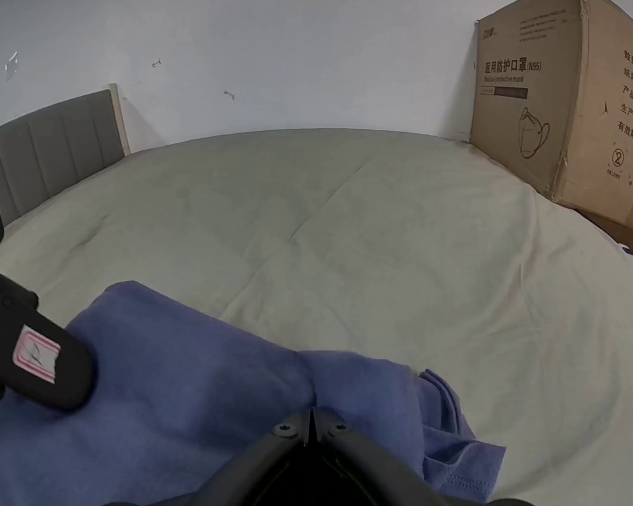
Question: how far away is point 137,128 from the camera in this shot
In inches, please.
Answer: Approximately 42.2 in.

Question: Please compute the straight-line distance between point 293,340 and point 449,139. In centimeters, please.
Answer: Approximately 102.3 cm.

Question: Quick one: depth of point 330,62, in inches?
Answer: Approximately 34.0 in.

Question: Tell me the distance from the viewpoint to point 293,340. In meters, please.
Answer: Approximately 0.162 m.

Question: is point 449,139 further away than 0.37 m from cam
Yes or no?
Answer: Yes.

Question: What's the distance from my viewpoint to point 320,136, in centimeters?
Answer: Approximately 79.7 cm.

